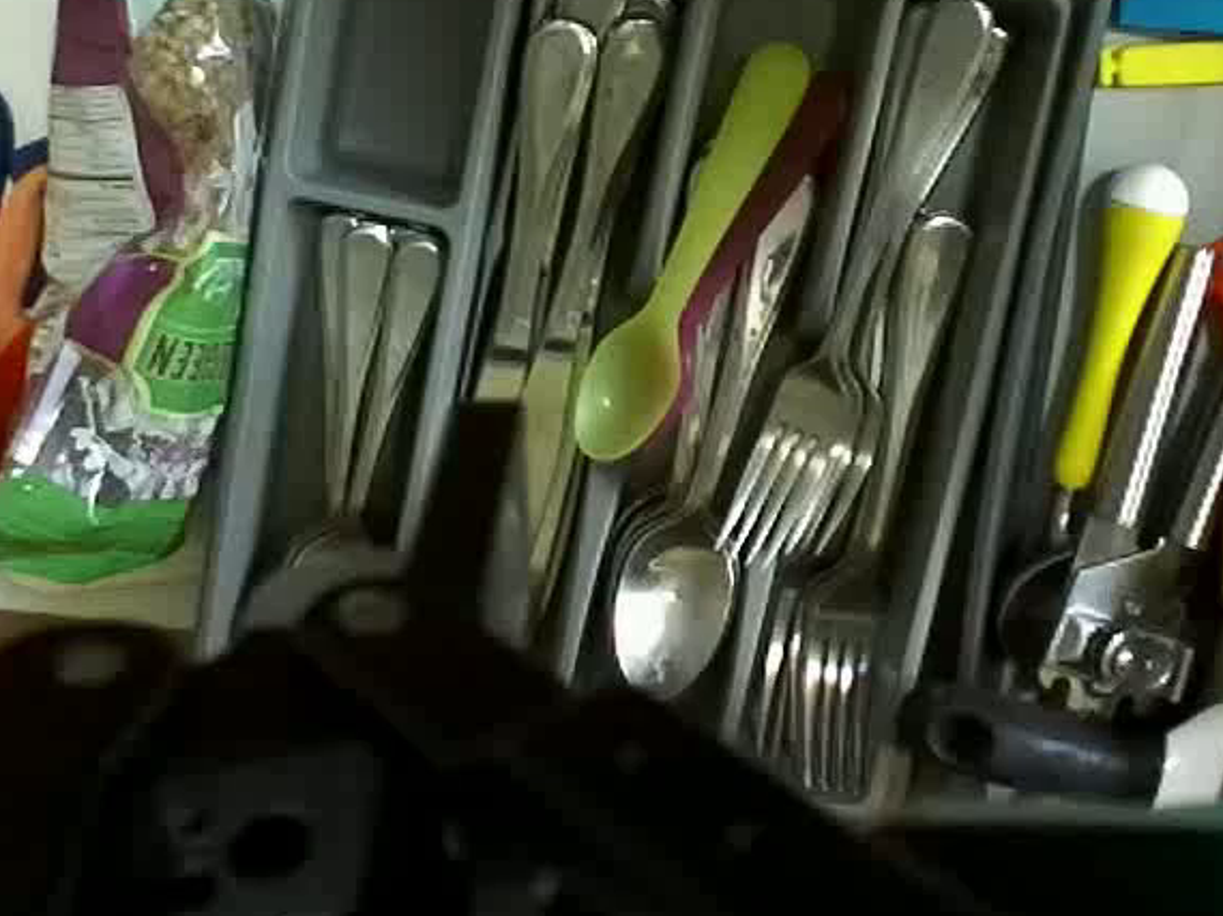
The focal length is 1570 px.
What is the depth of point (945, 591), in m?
0.556
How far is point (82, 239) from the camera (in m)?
0.540
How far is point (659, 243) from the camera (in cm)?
55.3
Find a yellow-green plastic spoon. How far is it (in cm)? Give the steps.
Location: (625, 393)
Endpoints: (594, 457), (797, 50)
Size in the image = sqrt((797 - 594)^2 + (457 - 50)^2) = 455 px
Real size: about 15.9 cm
Distance = focal length * real size / size in the image = 1570 * 15.9 / 455 = 54.9 cm
